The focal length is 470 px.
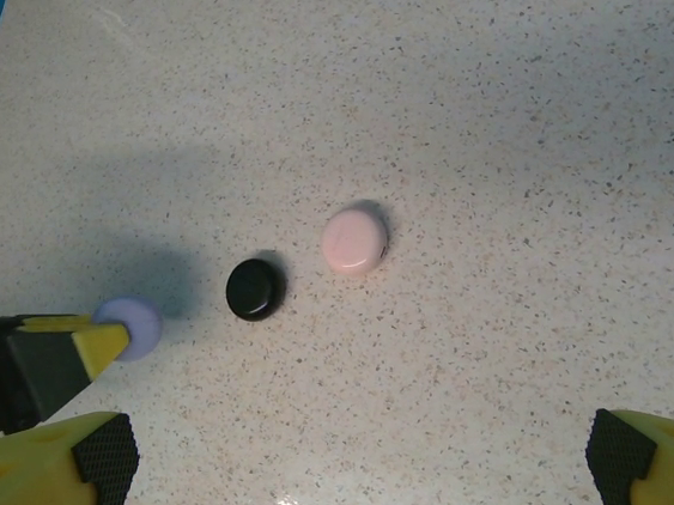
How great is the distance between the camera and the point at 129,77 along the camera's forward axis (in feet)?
1.678

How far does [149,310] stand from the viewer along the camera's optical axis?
348 millimetres

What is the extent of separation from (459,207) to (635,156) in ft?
0.360

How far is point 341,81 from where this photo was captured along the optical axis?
385mm

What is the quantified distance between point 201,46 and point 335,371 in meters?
0.347

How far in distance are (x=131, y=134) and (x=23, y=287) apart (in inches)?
8.22

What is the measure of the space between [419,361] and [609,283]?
0.126 meters

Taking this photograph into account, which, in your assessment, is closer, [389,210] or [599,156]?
[599,156]

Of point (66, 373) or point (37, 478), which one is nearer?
point (37, 478)

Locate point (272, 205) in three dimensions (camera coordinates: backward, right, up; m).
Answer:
(-0.391, -0.053, 0.039)

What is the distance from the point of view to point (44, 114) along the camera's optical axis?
1.869 ft

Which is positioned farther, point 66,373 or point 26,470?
point 66,373

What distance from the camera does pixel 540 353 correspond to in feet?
0.911

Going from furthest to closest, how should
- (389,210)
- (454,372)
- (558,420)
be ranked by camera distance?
1. (389,210)
2. (454,372)
3. (558,420)

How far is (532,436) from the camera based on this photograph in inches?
10.65

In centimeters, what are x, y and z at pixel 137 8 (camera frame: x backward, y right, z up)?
(-53.1, -22.3, 27.2)

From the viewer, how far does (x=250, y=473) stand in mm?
348

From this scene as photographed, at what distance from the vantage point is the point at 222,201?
416mm

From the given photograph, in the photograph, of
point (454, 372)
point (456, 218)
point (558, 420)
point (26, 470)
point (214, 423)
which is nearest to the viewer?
point (26, 470)

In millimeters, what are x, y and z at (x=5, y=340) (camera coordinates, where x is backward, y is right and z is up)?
(-285, -199, -53)

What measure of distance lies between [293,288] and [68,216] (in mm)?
300

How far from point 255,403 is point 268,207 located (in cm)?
15.7

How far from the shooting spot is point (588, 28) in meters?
0.305
